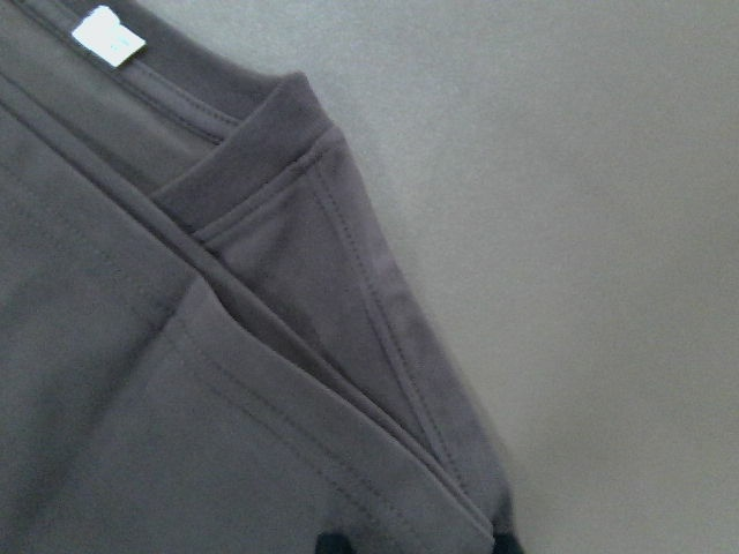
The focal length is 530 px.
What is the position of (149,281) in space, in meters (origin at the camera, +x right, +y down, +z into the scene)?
(-0.064, 0.002, 0.154)

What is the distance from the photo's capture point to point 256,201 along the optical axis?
15.3 centimetres

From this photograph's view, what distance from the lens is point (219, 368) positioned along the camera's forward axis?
0.493ft

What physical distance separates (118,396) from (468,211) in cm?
11.3

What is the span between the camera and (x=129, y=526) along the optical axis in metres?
0.15

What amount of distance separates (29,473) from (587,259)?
17.0cm

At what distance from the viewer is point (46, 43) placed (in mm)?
159

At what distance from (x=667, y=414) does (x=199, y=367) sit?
131 millimetres

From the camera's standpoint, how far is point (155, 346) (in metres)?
0.15

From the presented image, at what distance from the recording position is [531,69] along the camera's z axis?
0.15 meters

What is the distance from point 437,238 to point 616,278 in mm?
51

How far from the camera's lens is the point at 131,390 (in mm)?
153

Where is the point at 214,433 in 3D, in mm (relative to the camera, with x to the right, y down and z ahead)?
(-44, 44, 150)

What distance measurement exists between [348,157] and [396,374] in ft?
0.21

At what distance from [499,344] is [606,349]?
1.16 inches

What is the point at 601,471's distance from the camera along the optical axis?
0.483ft

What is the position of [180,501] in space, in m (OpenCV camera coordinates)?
(-0.053, 0.063, 0.150)

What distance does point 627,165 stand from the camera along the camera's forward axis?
0.15m
